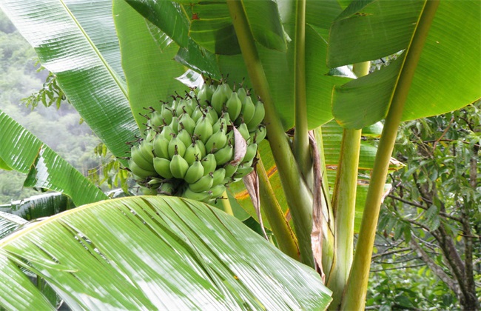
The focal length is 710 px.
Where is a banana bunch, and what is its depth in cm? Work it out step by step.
Pixel: (198, 144)
Endpoints: (136, 181), (262, 105)
Size in the image = sqrt((262 - 136)^2 + (181 - 105)^2) = 147 px
Physical size ≈ 47.1 cm
Distance from the camera = focal length * physical size / size in the image = 710 * 47.1 / 147 = 227.5 cm
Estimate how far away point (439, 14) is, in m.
2.391
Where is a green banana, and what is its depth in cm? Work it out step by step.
Pixel: (257, 116)
Endpoints: (250, 131), (262, 103)
Size in the image = sqrt((262 - 250)^2 + (131 - 103)^2) = 30 px
Physical size ≈ 10.4 cm
Distance from the camera = focal length * physical size / size in the image = 710 * 10.4 / 30 = 246.1 cm
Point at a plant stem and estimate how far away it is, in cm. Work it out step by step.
Pixel: (345, 204)
Endpoints: (336, 308), (358, 64)
Size in the image = sqrt((358 - 336)^2 + (308 - 64)^2) = 245 px
Physical size ≈ 90.6 cm
Distance from the camera = focal length * physical size / size in the image = 710 * 90.6 / 245 = 262.6 cm
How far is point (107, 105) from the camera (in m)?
2.903
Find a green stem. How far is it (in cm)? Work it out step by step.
Pixel: (276, 215)
Endpoints: (257, 162), (297, 260)
Size in the image = sqrt((297 - 257)^2 + (260 - 162)^2) = 106 px
Physical size ≈ 38.5 cm
Distance from the camera = focal length * physical size / size in the image = 710 * 38.5 / 106 = 257.9 cm
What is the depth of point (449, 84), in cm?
252.5
